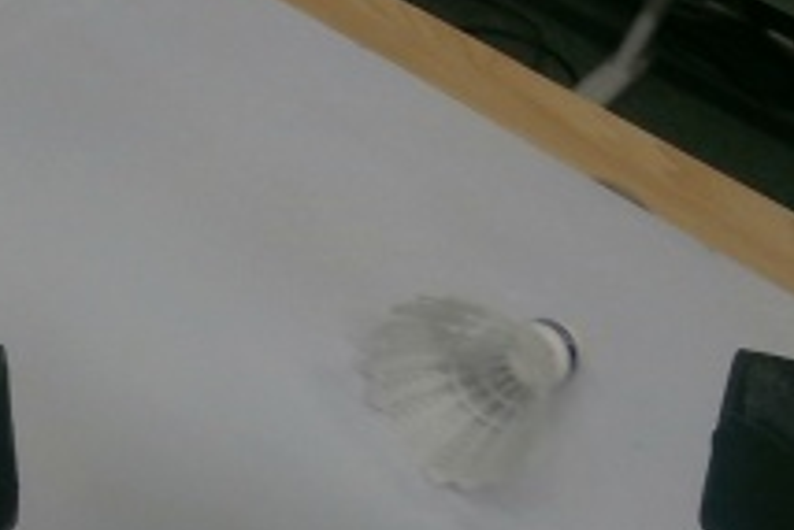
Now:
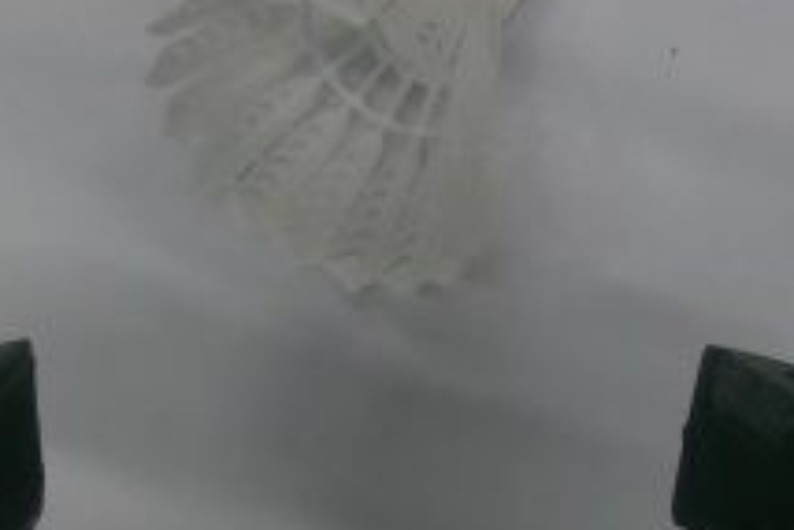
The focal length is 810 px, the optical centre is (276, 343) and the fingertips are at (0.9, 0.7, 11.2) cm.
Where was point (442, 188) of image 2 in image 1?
[500, 452]
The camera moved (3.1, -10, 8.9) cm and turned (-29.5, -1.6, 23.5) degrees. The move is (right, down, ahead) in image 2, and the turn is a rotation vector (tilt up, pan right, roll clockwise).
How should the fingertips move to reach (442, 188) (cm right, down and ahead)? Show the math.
In image 1: (500, 452)
Lens distortion: small
Without the rotation = (500, 452) rotated by (29.5, 1.6, -23.5) degrees = (483, -90)
Disparity in y = -90 - 188 = -278 px
Pixels from centre = -90 - 343 = -433 px
Depth = (focal length × move down - pixels from centre × move ahead) / disparity = (810 × (-10) - (-433) × 8.9) / (-278) = (-8100 - (-3853.7)) / (-278) = -4246.3 / (-278) = 15.3 cm
Right of the camera = (x - centre x) × depth / focal length = (442 - 276) × 15.3 / 810 = 3.1 cm
Down from the camera = (y - centre y) × depth / focal length = (188 - 343) × 15.3 / 810 = -2.9 cm
Offset = (right, down, depth) - fingertips = (3.1, -2.9, 15.3) - (0.9, 0.7, 11.2) = (2.2, -3.6, 4.1) cm
Between the fingers? no
